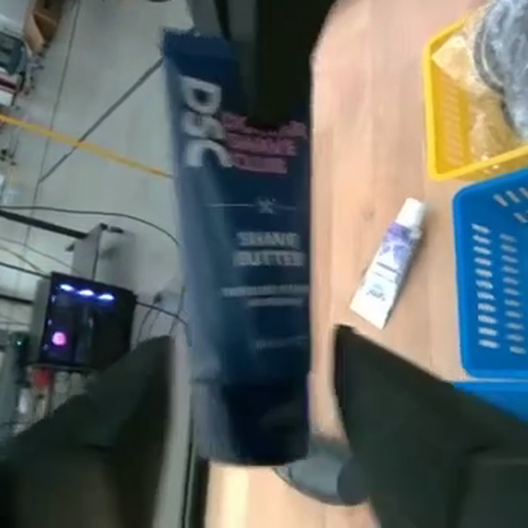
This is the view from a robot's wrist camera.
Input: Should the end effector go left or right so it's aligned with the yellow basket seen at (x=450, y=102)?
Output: right
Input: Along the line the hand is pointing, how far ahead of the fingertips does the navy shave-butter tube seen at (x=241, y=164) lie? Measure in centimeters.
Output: 2.0 cm
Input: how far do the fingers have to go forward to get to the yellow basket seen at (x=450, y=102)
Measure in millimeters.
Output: 257 mm
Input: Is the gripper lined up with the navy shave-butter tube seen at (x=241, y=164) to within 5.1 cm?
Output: yes
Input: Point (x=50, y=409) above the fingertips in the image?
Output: no
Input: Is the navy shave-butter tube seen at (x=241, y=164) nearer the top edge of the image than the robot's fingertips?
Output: yes
